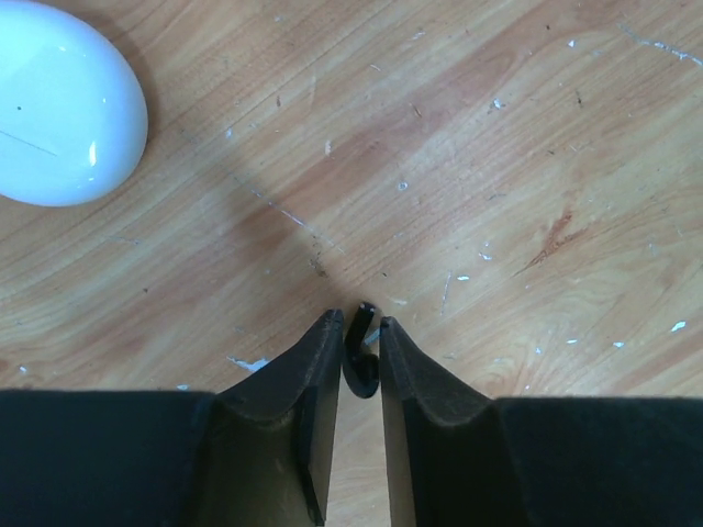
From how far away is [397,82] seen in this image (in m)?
0.131

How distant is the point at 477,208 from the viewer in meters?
0.146

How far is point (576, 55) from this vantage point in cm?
13.5

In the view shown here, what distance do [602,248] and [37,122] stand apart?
0.586 ft

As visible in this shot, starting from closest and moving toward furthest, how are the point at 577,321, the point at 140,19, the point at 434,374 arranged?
1. the point at 434,374
2. the point at 140,19
3. the point at 577,321

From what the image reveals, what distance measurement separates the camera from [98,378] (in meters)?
0.146

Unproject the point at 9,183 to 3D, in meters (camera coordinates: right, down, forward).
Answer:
(-0.089, -0.021, 0.108)

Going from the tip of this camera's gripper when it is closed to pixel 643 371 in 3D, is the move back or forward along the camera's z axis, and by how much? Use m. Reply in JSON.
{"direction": "forward", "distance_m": 0.027}

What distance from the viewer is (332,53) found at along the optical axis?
0.126 metres

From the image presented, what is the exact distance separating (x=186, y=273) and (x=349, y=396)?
7.4 cm

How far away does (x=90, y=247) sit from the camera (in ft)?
0.437

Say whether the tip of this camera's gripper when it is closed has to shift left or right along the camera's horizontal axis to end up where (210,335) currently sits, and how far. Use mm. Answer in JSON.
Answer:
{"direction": "left", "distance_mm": 50}

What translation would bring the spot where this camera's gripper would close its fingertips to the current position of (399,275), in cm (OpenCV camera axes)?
(1.5, -1.6, 0.0)

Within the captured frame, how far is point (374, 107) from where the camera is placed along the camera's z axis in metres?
0.132

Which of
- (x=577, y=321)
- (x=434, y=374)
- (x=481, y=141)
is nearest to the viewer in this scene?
(x=434, y=374)

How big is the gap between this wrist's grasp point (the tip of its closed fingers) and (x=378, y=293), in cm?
1.2

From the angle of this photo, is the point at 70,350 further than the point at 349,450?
No

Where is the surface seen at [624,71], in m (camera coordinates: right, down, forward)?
(0.087, -0.064, 0.139)

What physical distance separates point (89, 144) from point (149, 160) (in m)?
0.022

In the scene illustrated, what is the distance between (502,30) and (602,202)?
0.069m

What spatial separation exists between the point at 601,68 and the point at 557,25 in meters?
0.021

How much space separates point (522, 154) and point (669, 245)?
0.072 m

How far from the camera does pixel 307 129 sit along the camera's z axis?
0.131m

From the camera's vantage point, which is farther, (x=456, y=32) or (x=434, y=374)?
(x=456, y=32)

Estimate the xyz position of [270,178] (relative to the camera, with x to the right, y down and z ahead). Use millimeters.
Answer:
(-27, -28, 134)

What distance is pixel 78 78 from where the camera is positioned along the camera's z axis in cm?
10.3

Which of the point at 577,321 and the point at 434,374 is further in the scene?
the point at 577,321
